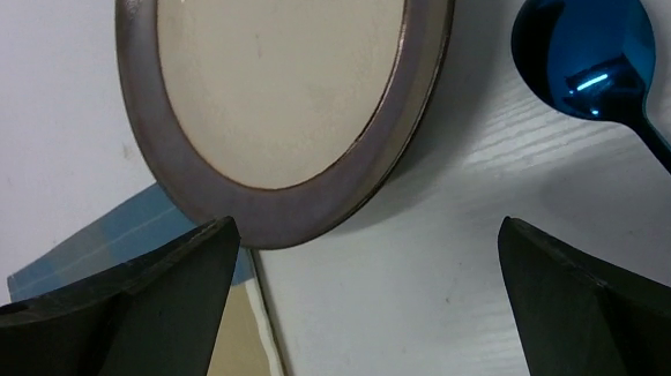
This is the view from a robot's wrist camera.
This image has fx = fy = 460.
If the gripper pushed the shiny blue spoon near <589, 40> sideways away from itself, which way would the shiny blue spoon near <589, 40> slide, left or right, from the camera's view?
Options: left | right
right
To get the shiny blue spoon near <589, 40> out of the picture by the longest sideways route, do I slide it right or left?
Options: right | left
left
